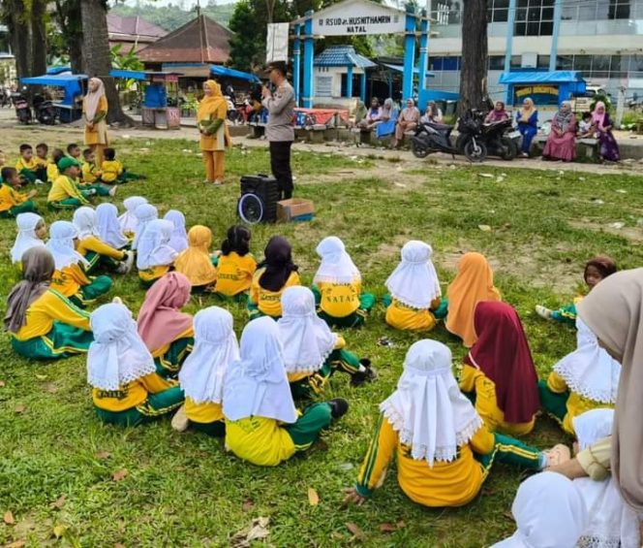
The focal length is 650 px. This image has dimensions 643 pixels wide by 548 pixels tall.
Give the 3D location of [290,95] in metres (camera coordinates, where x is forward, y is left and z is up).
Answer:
(7.92, 0.38, 2.17)

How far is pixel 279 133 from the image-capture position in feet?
26.3

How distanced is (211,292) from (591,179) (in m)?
7.77

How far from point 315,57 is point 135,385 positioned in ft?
91.0

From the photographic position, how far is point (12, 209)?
785 cm

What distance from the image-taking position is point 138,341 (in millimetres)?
3391

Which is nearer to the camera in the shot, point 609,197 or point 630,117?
point 609,197

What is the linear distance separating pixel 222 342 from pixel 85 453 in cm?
87

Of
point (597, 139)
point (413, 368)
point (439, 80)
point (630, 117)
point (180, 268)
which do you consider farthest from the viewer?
point (439, 80)

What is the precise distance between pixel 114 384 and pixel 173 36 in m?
37.6

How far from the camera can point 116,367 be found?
327cm

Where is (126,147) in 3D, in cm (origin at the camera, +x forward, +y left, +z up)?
(1435, 431, 278)

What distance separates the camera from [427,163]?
12773 mm

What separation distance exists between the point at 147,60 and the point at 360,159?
2679cm

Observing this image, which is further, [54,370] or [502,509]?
[54,370]

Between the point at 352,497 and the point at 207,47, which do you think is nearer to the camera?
the point at 352,497

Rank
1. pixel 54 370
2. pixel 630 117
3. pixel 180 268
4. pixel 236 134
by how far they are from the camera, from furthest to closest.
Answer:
pixel 630 117 > pixel 236 134 > pixel 180 268 > pixel 54 370

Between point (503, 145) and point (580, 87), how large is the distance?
552 cm

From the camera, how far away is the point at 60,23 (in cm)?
2603

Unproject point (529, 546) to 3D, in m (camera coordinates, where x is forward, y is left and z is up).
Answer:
(1.93, -0.62, -0.81)

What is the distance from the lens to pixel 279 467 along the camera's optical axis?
3141mm

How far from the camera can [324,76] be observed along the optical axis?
89.1 ft

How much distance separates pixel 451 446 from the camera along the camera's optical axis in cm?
259
